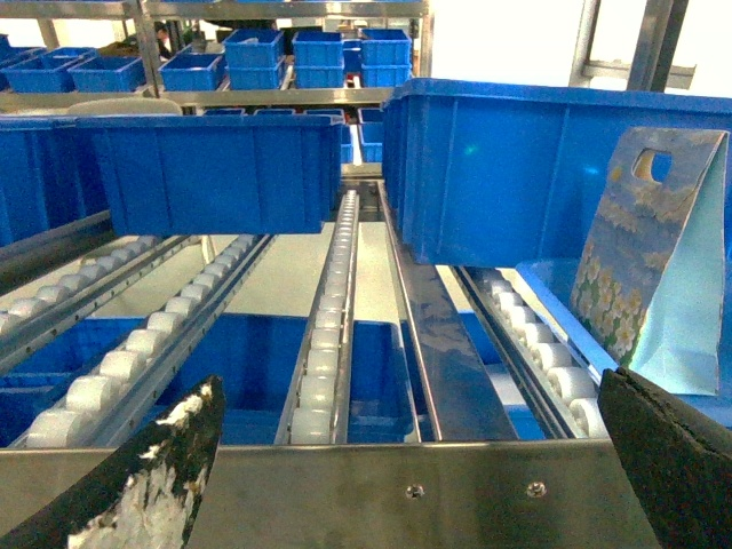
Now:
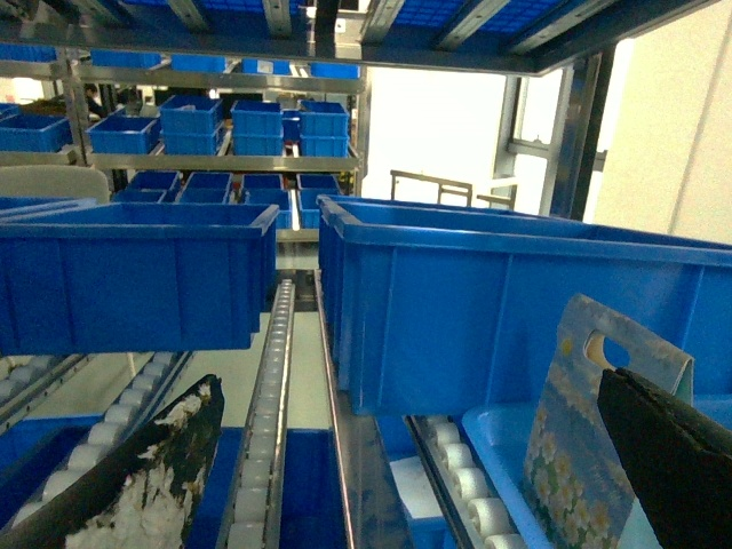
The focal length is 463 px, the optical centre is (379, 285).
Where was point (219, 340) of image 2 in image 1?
[293, 225]
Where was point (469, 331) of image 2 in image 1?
[525, 184]
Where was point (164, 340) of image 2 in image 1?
[246, 223]
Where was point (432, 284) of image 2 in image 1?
[491, 136]
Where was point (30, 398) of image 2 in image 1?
[140, 267]
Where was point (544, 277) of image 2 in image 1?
[601, 131]
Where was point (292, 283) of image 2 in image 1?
[356, 193]
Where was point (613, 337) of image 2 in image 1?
[661, 150]
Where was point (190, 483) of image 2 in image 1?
on the gripper
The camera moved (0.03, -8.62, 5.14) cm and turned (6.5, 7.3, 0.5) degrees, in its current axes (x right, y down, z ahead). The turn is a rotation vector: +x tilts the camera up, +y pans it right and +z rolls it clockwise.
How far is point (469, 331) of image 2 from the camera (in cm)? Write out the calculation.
In image 1: (525, 184)
Lens distortion: small
With the camera's turn undone = (525, 184) rotated by (-6.5, -7.3, -0.5) degrees = (460, 239)
Shift in y = 239 - 331 = -92 px
Pixels from centre = 239 - 285 = -46 px
Depth = (focal length * move down - pixels from centre * move ahead) / shift = (463 * (-8.62) - (-46) * 5.14) / (-92) = (-3991.06 - (-236.44)) / (-92) = -3754.62 / (-92) = 40.8 cm
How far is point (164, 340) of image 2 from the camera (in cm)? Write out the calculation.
In image 1: (246, 223)
Lens distortion: small
With the camera's turn undone = (246, 223) rotated by (-6.5, -7.3, -0.5) degrees = (180, 276)
Shift in y = 276 - 340 = -64 px
Pixels from centre = 276 - 285 = -9 px
Depth = (focal length * move down - pixels from centre * move ahead) / shift = (463 * (-8.62) - (-9) * 5.14) / (-64) = (-3991.06 - (-46.26)) / (-64) = -3944.8 / (-64) = 61.6 cm
